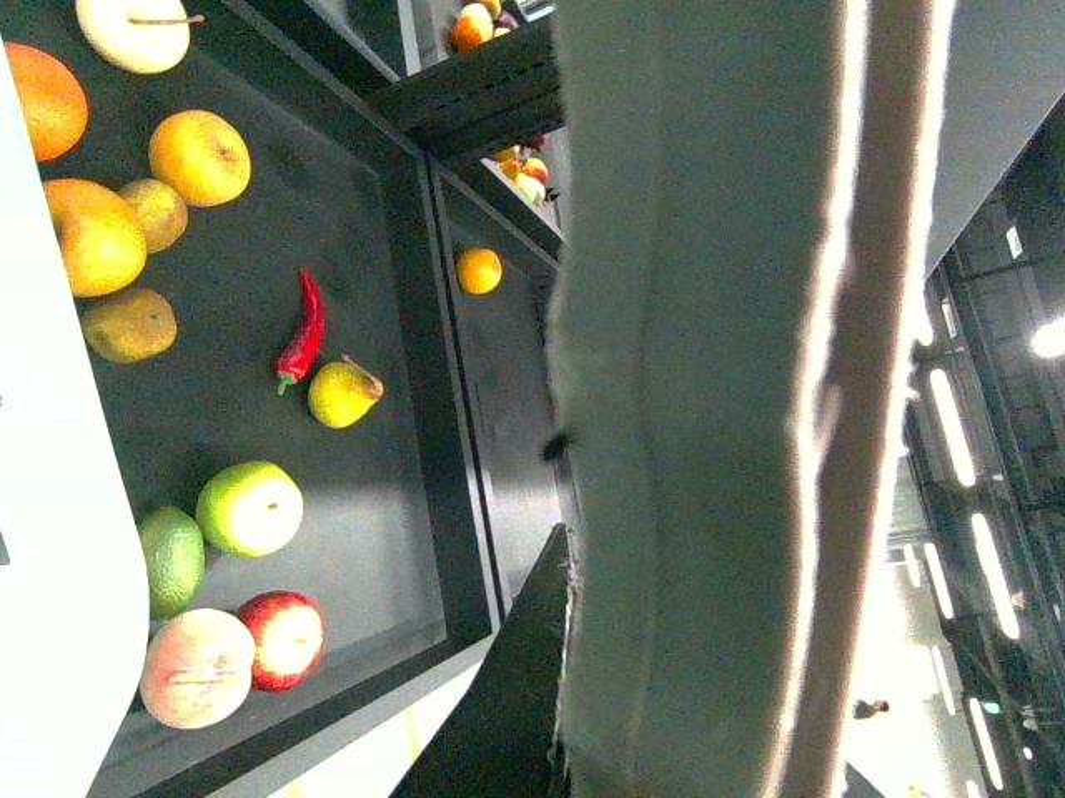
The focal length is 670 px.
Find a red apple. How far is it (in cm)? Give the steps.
Location: (283, 619)
Endpoints: (274, 592), (295, 683)
Apparent size = sqrt((295 - 274)**2 + (683 - 592)**2) = 93 px
True size ~ 7.3 cm
Distance from the camera = focal length * true size / apparent size = 670 * 7.3 / 93 = 52.6 cm
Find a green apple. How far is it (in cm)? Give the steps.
Location: (250, 507)
Endpoints: (229, 467), (271, 550)
Apparent size = sqrt((271 - 229)**2 + (550 - 467)**2) = 93 px
True size ~ 7.6 cm
Distance from the camera = focal length * true size / apparent size = 670 * 7.6 / 93 = 54.8 cm
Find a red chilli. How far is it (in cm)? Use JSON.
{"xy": [305, 344], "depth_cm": 67.9}
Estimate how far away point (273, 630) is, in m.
0.517
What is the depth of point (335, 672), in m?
0.636
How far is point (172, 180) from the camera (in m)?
0.562
